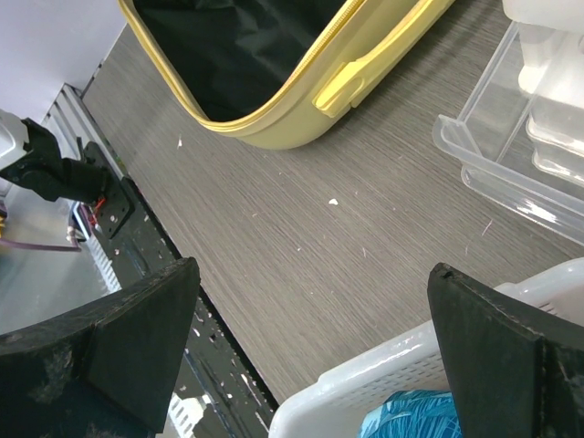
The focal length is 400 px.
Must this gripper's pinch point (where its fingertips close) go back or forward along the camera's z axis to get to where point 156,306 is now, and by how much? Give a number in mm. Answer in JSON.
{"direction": "back", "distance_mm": 34}

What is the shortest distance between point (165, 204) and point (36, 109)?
478 mm

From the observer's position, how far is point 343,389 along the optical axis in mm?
258

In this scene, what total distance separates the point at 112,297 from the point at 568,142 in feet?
0.854

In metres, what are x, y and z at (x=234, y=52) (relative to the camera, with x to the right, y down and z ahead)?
(-0.073, -0.216, 0.520)

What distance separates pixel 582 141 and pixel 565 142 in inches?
0.46

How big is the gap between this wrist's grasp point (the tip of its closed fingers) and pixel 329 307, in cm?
25.4

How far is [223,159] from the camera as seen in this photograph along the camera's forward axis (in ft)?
1.719

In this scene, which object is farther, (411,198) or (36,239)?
(36,239)

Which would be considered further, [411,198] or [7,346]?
[411,198]

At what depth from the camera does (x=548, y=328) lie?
8.0cm

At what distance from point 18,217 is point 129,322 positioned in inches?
35.88

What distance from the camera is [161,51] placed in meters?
0.459

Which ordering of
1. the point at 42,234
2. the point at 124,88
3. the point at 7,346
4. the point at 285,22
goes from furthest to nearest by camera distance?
the point at 42,234
the point at 124,88
the point at 285,22
the point at 7,346

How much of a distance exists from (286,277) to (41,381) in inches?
14.34

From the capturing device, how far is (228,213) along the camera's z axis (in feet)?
1.636

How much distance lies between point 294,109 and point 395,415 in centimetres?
24.8

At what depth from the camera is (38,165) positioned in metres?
0.555

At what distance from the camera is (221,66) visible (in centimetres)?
50.3

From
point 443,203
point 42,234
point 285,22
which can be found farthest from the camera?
point 42,234

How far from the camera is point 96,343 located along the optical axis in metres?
0.085

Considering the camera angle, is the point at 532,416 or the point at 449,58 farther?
the point at 449,58

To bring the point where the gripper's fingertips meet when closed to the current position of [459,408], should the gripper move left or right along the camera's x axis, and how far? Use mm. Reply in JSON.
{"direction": "right", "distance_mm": 42}

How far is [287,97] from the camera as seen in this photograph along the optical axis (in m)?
0.327

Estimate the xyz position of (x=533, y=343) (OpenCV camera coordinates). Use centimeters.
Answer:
(4.8, 2.5, 7.4)

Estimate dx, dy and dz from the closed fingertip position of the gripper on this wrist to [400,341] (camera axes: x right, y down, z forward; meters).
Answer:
(0.060, 0.057, 0.092)

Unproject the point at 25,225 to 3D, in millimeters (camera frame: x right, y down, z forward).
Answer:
(-531, 14, 819)
